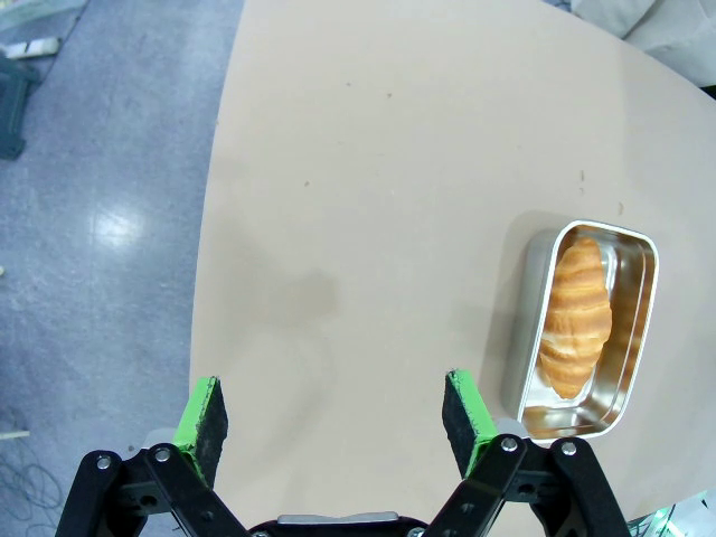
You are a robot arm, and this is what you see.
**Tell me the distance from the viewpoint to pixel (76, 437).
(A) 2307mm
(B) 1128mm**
B

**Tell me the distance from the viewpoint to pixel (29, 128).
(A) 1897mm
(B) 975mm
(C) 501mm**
B

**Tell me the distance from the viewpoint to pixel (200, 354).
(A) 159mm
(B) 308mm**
B

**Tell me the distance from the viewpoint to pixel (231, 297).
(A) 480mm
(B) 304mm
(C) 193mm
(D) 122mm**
B

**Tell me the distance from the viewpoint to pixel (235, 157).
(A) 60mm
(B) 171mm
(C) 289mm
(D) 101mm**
C

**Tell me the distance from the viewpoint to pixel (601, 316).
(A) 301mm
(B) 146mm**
A

